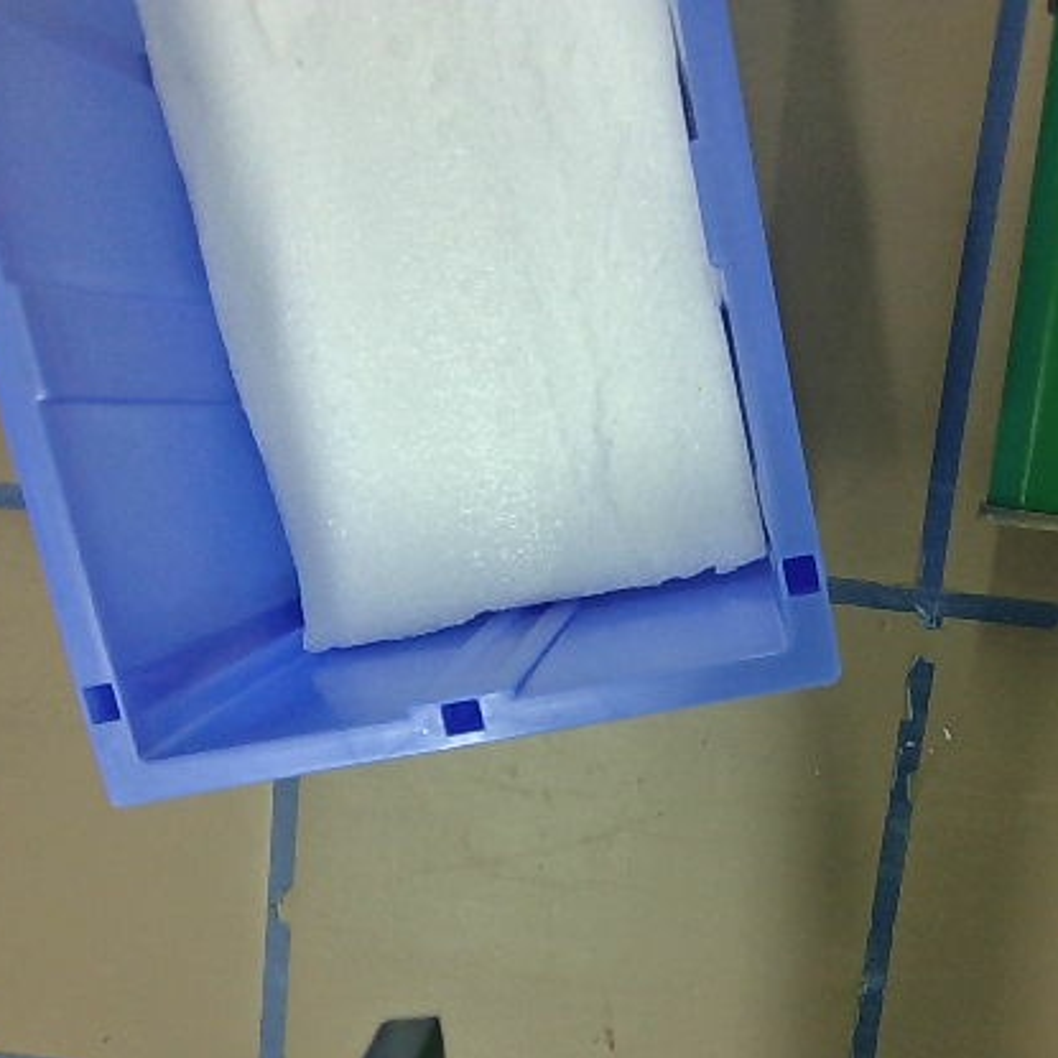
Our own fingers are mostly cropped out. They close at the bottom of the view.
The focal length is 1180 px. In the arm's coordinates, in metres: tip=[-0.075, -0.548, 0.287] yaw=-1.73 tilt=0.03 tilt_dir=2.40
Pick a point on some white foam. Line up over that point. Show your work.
White foam: at (447, 197)
Spot straight below the gripper: (756, 660)
Error right in the image ≈ -0.102 m
Error up in the image ≈ 0.166 m
Image right, in the arm's axes = (cos(yaw), sin(yaw)) = (cos(-1.73), sin(-1.73)) = (-0.159, -0.987)
Image up, in the arm's axes = (-sin(yaw), cos(yaw)) = (0.987, -0.159)
Move = error right × image right + error up × image up = -0.102 × (-0.159, -0.987) + 0.166 × (0.987, -0.159) = (0.180, 0.074) m
New position = tip + move = (-0.075, -0.548) + (0.180, 0.074) = (0.105, -0.474) m
Length of the move = √(0.180² + 0.074²) = 0.195 m
Lined up before moving (within 0.02 m)? 0.195 ≥ 0.02, so no
